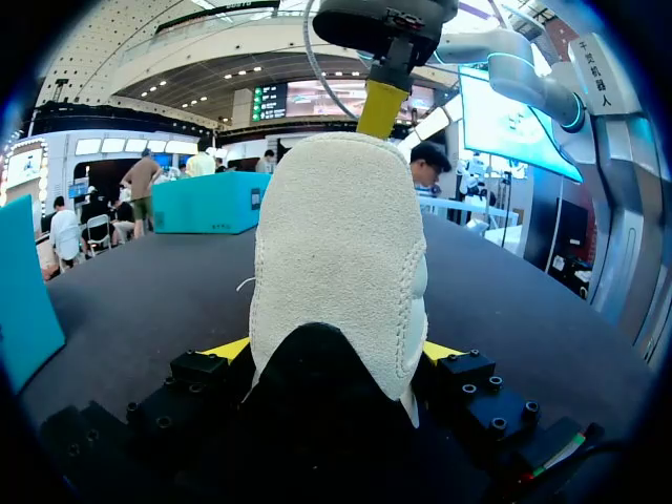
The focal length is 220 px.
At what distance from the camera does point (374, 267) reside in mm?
65

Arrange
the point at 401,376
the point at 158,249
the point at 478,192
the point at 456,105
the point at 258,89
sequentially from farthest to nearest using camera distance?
the point at 258,89, the point at 456,105, the point at 478,192, the point at 158,249, the point at 401,376

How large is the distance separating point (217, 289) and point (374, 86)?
9.30 inches

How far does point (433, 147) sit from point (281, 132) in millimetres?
6382

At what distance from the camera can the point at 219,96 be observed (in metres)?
4.979

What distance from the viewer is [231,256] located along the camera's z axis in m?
0.322

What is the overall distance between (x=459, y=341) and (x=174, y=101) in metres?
8.314

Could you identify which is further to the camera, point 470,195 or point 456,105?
point 456,105

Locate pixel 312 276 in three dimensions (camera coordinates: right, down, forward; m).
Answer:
(-0.007, 0.006, 0.066)

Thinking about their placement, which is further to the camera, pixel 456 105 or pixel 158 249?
pixel 456 105

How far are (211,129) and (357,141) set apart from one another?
8510mm

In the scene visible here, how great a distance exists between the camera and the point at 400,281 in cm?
6.6

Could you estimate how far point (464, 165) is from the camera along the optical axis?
226.5cm

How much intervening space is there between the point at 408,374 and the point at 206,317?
17.3cm

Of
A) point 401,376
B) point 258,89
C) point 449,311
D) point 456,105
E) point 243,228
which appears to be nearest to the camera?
point 401,376

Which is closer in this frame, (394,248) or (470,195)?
(394,248)

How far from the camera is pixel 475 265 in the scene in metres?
0.325

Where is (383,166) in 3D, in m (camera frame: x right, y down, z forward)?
(0.016, -0.029, 0.066)

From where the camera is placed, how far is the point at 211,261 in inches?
11.70

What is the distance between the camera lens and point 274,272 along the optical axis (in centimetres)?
6.8

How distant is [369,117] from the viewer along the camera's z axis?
113 millimetres

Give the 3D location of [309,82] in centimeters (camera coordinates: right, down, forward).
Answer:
(-75.0, -527.3, 514.3)

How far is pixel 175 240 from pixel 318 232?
1.595 ft
